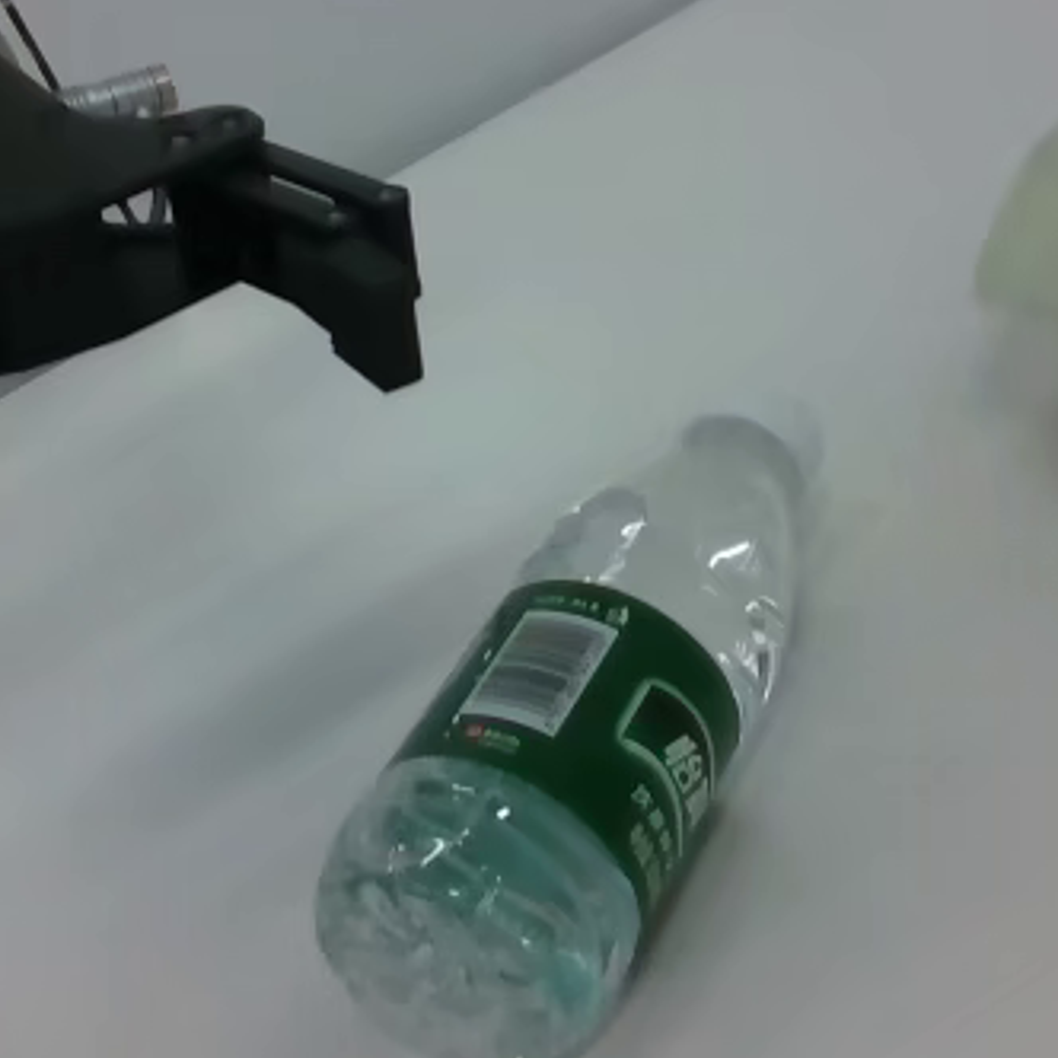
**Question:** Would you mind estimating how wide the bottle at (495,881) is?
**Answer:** A grasp on the bottle at (495,881) requires a jaw opening of about 5.7 centimetres.

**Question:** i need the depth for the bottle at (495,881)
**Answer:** The camera is separated from the bottle at (495,881) by 34.2 centimetres.

